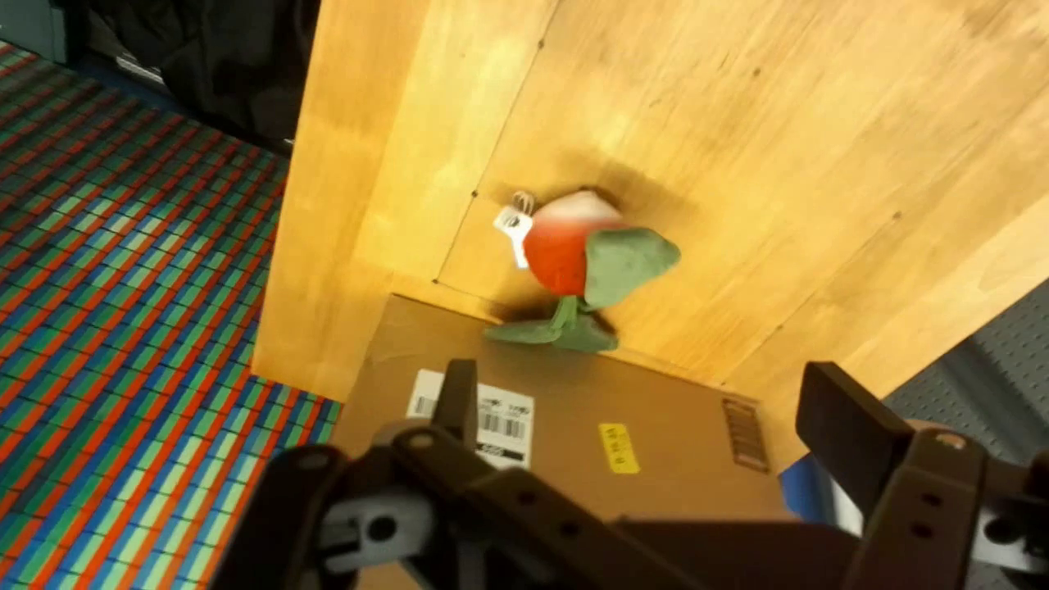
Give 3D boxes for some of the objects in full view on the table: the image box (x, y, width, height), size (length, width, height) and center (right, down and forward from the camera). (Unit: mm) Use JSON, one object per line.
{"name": "red plush radish toy", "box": [486, 190, 194, 162], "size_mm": [166, 131, 72], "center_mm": [35, -7, 499]}

